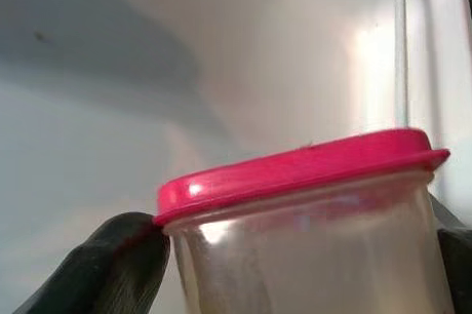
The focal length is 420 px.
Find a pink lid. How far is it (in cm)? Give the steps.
Pixel: (387, 152)
Endpoints: (158, 200), (430, 146)
Apparent size = √((430 − 158)² + (200 − 146)²) = 277 px
Physical size ≈ 5.3 cm
Depth = focal length × physical size ÷ apparent size = 420 × 5.3 ÷ 277 = 8.0 cm
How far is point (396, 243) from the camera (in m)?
0.084
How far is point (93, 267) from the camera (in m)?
0.069
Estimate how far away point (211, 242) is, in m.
0.084
